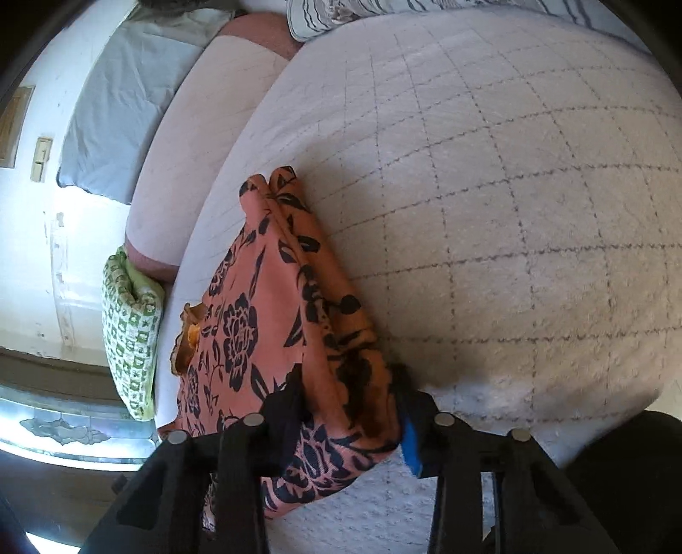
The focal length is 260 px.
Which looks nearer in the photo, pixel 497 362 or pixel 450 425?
pixel 450 425

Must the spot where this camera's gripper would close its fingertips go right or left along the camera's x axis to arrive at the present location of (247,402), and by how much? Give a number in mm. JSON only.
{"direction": "left", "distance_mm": 69}

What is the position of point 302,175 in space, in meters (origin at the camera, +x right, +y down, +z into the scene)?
(-0.038, -0.110, 0.216)

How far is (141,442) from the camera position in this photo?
92.3 centimetres

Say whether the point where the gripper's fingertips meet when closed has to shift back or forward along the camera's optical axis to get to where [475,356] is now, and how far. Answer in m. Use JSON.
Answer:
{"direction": "back", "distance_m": 0.028}

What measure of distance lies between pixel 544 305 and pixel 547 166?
0.206 ft

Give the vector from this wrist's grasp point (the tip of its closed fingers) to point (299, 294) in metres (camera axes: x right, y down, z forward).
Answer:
(-0.023, -0.038, 0.002)

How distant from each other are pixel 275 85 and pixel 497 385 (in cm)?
55.2

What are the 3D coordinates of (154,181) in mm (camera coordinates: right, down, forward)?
(-478, -295, 486)

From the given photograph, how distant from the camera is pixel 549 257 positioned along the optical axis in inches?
3.21

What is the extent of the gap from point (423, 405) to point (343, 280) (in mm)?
82

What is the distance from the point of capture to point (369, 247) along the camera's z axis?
0.501 feet

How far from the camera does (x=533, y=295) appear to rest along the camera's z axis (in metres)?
0.086

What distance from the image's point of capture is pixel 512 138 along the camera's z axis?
91mm

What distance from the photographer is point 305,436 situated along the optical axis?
0.335 feet

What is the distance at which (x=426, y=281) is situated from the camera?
12.3cm

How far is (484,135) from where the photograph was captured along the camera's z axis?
0.335 feet

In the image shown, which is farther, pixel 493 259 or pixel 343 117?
pixel 343 117

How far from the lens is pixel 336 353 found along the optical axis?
0.108 metres

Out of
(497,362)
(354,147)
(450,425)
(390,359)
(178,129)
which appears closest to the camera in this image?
(450,425)

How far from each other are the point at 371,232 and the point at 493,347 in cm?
9.5

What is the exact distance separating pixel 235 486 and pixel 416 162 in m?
0.166

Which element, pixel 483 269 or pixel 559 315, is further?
pixel 483 269

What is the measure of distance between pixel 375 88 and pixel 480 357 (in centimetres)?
20.8

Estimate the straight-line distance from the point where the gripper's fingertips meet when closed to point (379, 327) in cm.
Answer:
2.9

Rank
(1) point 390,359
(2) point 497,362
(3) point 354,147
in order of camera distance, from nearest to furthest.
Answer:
(2) point 497,362 < (1) point 390,359 < (3) point 354,147

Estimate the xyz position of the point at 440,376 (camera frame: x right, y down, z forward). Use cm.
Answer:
(4.4, 3.6, 11.1)
